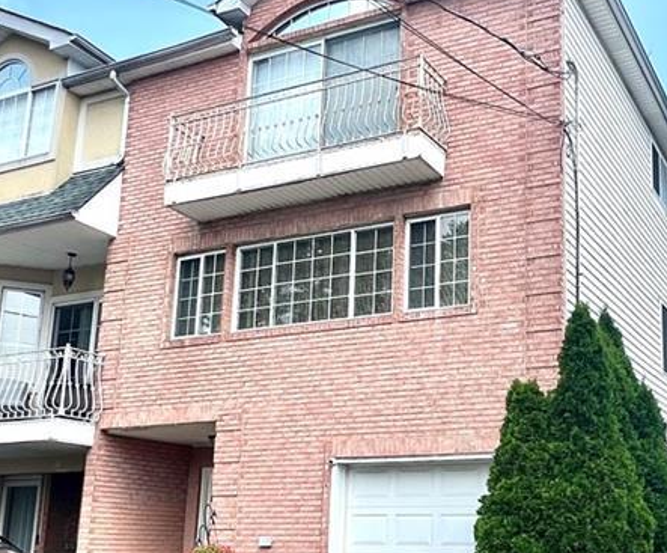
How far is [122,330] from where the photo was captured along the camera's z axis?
13623mm

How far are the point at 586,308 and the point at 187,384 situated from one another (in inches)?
267

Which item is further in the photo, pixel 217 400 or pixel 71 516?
pixel 71 516

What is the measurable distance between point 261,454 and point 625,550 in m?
5.88

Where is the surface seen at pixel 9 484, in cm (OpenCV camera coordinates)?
(-581, 383, 1649)

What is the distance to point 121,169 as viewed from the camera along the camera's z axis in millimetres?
14491

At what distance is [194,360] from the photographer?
12701 mm

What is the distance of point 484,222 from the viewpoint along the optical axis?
10.6m

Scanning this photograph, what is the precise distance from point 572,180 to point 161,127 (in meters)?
6.90

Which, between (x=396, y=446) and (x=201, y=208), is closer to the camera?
(x=396, y=446)

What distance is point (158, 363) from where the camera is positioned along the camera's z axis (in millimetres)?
13075

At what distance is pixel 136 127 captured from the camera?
14.7 metres

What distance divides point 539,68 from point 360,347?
4.15 meters

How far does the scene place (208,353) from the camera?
41.4ft

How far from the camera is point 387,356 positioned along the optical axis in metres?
10.8

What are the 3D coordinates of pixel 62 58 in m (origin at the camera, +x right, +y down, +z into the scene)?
(-4.45, -3.61, 15.92)

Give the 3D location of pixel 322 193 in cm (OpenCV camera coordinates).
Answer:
(-10, -109, 1191)

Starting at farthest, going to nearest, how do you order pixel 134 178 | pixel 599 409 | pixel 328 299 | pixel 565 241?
1. pixel 134 178
2. pixel 328 299
3. pixel 565 241
4. pixel 599 409

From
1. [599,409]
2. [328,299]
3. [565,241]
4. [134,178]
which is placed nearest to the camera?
[599,409]

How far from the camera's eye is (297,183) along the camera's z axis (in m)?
11.7

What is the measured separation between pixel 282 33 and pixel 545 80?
449cm

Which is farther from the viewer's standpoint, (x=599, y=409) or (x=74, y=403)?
(x=74, y=403)

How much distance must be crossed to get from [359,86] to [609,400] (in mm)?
6440
